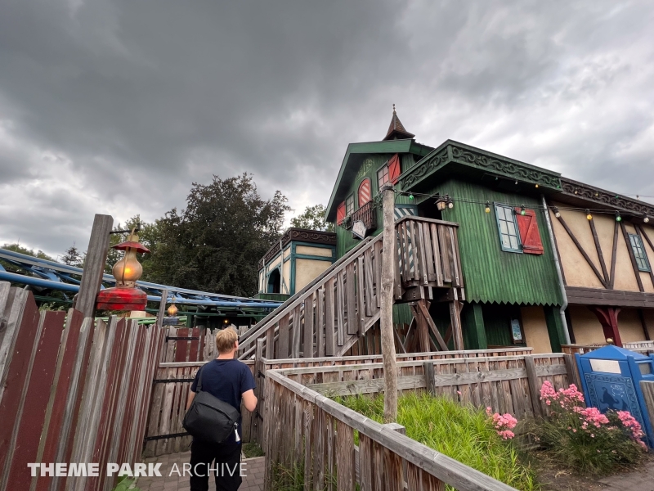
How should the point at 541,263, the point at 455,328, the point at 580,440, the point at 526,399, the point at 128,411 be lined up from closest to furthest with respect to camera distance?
1. the point at 128,411
2. the point at 580,440
3. the point at 526,399
4. the point at 455,328
5. the point at 541,263

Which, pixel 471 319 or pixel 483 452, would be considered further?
pixel 471 319

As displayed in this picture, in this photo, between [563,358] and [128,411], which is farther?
[563,358]

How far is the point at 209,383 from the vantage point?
270 centimetres

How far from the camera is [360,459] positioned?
2064mm

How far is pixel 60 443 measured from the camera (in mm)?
1782

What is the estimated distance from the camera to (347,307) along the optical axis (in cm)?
730

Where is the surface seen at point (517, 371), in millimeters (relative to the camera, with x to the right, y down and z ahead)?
(3690, 2452, 6082)

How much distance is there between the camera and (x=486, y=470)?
321 cm

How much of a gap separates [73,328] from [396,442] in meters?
1.93

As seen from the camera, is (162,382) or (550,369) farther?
(550,369)

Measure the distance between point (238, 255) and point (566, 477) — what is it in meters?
26.4

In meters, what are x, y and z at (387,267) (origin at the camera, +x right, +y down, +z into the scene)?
(0.82, 0.29, 4.23)

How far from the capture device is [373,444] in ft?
6.38

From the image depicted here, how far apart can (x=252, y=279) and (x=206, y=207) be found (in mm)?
7567

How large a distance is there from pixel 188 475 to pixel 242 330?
419 cm

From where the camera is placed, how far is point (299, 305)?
653cm

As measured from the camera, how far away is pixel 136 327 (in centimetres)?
335

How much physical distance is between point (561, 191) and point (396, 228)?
6720 mm

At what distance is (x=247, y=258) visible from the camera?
1116 inches

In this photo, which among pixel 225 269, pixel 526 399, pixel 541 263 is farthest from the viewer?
pixel 225 269

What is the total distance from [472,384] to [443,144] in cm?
660

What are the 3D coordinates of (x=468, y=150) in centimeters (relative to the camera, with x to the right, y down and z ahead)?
(429, -287, 953)
